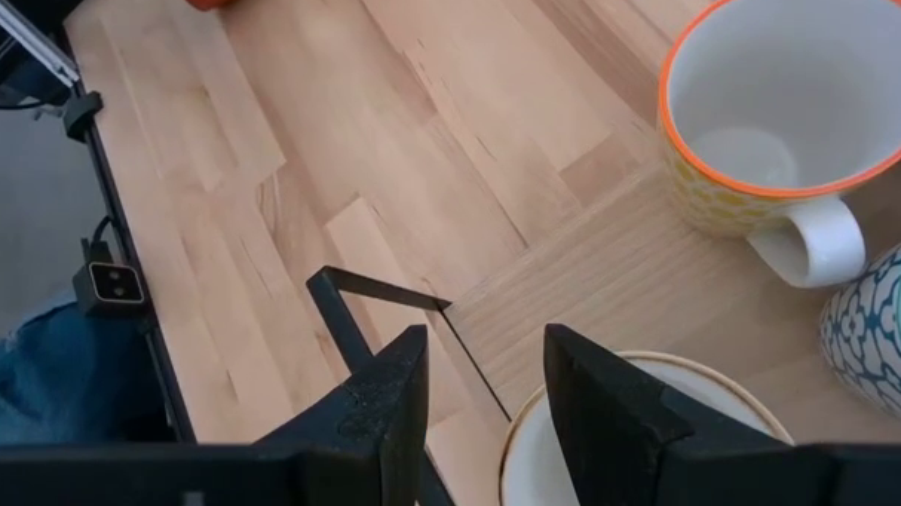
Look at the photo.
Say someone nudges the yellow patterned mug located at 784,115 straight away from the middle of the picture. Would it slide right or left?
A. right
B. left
A
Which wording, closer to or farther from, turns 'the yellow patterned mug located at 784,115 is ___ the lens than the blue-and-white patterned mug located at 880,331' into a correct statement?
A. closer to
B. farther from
B
